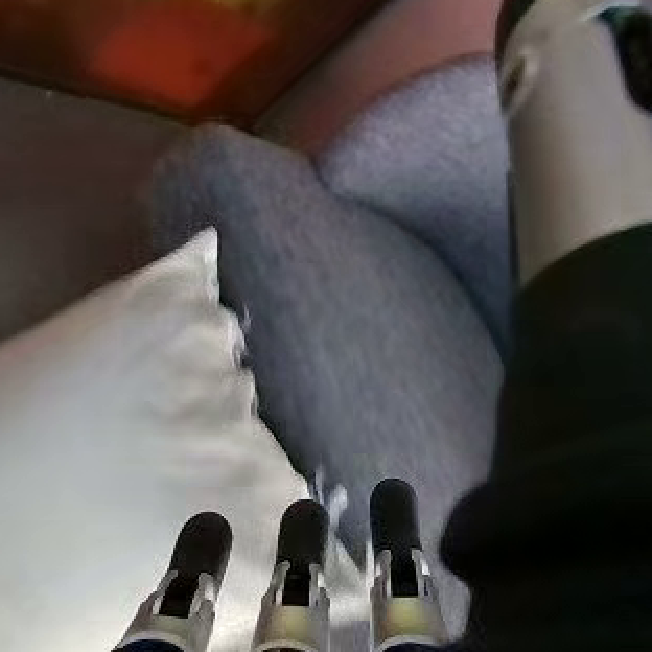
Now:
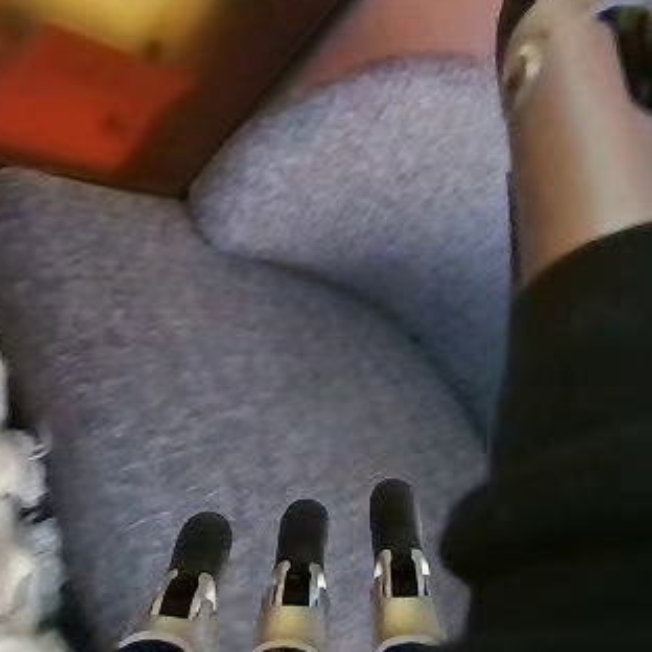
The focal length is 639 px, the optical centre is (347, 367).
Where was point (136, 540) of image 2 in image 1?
[314, 387]
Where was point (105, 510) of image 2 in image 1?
[295, 366]
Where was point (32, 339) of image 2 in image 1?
[240, 247]
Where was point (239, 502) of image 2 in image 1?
[368, 370]
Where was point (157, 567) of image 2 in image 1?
[327, 403]
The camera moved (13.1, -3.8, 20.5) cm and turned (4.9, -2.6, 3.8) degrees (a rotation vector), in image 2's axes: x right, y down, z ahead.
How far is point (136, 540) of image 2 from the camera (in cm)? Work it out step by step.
In image 1: (314, 387)
Lens distortion: small
With the camera's turn undone = (314, 387) rotated by (-4.9, 2.6, -3.8) degrees = (346, 443)
Parallax in x = 346 - 136 = 210 px
Pixels from centre = 346 - 347 = -1 px
Depth = (focal length * move right - pixels from centre * move ahead) / parallax = (639 * 13.1 - (-1) * 20.5) / 210 = (8370.9 - (-20.5)) / 210 = 8391.4 / 210 = 40.0 cm
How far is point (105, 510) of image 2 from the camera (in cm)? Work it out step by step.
In image 1: (295, 366)
Lens distortion: small
With the camera's turn undone = (295, 366) rotated by (-4.9, 2.6, -3.8) degrees = (326, 423)
Parallax in x = 326 - 105 = 221 px
Pixels from centre = 326 - 347 = -21 px
Depth = (focal length * move right - pixels from centre * move ahead) / parallax = (639 * 13.1 - (-21) * 20.5) / 221 = (8370.9 - (-430.5)) / 221 = 8801.4 / 221 = 39.8 cm
